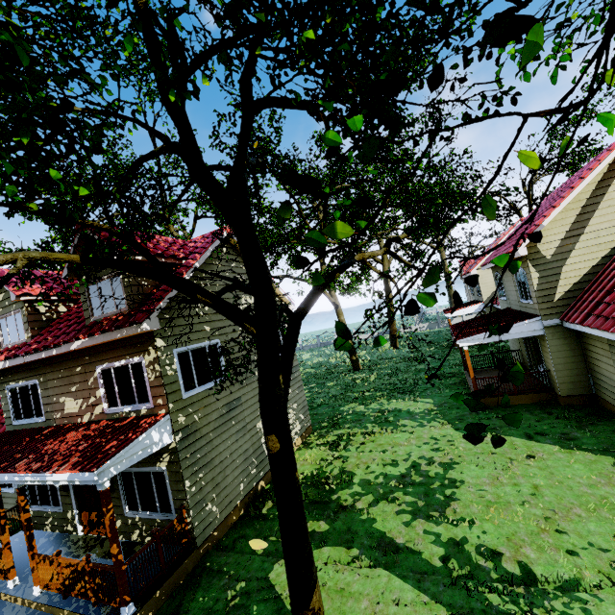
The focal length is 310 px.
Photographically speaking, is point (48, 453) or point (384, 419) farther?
point (384, 419)

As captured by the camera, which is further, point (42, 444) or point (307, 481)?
point (307, 481)

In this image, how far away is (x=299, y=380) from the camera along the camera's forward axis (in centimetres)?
1509

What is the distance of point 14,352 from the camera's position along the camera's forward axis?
390 inches

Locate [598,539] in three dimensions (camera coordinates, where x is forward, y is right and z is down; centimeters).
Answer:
(611, 577, 461)

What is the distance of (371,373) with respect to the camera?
2467 centimetres

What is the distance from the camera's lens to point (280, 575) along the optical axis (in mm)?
6922

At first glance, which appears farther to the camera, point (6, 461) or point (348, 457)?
point (348, 457)

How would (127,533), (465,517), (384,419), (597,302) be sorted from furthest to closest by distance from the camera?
1. (384,419)
2. (597,302)
3. (127,533)
4. (465,517)

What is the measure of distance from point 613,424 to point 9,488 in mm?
23103

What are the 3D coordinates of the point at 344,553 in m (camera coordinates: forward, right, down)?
(7.16, 0.86, 5.74)

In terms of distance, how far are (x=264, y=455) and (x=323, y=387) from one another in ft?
42.0

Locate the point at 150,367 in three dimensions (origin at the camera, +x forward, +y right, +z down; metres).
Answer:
(8.17, -4.18, 1.60)

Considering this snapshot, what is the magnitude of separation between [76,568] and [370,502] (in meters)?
7.27

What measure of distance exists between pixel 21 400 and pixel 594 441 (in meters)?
18.7

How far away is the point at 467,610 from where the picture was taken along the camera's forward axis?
17.4 feet

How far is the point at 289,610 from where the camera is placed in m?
6.03

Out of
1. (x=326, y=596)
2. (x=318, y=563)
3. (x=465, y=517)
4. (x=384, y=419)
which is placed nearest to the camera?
(x=326, y=596)

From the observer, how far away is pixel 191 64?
181 inches

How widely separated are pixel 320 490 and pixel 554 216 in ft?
43.4

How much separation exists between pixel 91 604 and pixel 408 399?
1433cm

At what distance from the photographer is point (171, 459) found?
8.07 m

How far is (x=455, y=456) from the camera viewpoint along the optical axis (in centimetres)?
1017
